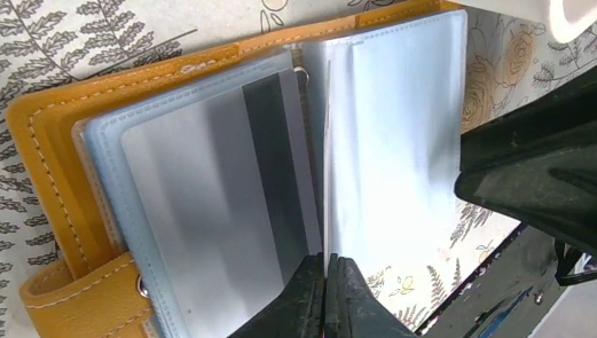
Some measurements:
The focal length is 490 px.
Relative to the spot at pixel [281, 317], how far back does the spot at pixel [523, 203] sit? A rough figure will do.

Roughly 4 in.

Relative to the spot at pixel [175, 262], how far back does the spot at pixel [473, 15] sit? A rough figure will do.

Roughly 3 in.

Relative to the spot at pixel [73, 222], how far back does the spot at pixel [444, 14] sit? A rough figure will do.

Roughly 2 in.

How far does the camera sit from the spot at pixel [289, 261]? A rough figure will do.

Looks like 7 in.

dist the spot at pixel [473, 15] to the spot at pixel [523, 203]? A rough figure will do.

~3 in

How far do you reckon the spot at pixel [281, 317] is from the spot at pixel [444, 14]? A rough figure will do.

It comes to 5 in.

